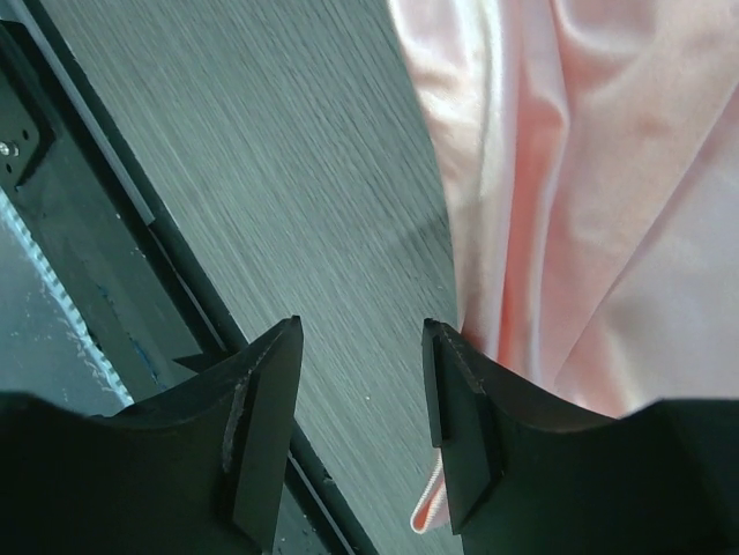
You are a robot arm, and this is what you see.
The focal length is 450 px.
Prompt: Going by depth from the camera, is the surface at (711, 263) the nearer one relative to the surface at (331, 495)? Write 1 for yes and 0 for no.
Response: 1

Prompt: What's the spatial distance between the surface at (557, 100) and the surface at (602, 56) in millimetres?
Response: It comes to 16 millimetres.

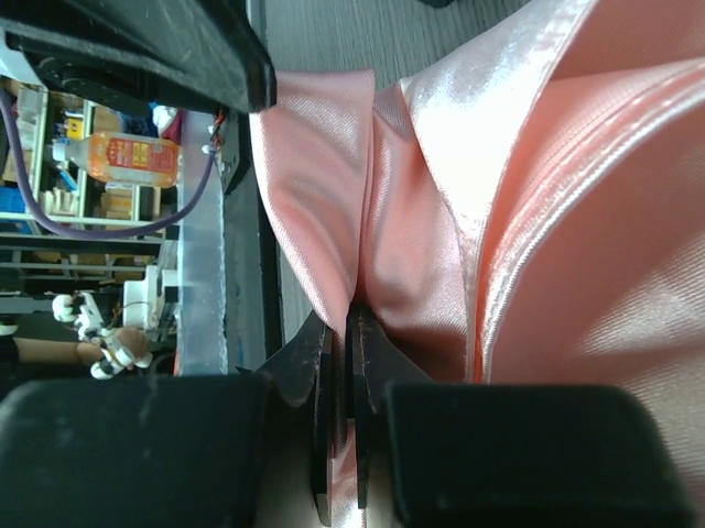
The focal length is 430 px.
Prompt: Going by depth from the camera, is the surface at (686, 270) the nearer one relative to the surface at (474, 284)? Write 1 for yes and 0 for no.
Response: 1

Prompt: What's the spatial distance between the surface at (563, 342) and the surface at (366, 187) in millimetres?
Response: It comes to 64 millimetres.

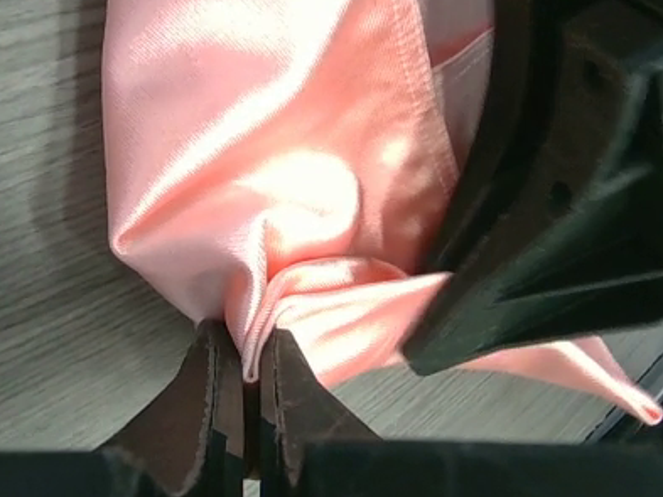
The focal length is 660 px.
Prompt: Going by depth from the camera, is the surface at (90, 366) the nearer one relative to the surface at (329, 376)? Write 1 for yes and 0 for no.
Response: 1

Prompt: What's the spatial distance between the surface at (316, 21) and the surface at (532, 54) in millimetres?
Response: It comes to 55 millimetres.

